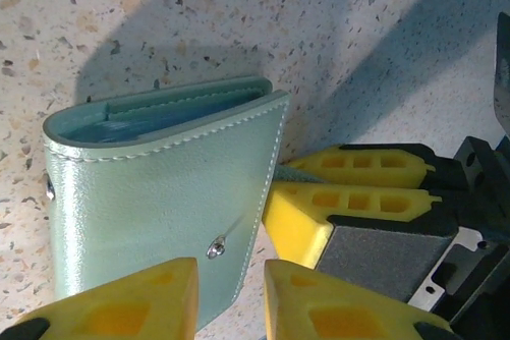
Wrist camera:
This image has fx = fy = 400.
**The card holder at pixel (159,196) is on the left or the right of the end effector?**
left

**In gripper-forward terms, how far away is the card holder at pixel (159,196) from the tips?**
16 millimetres

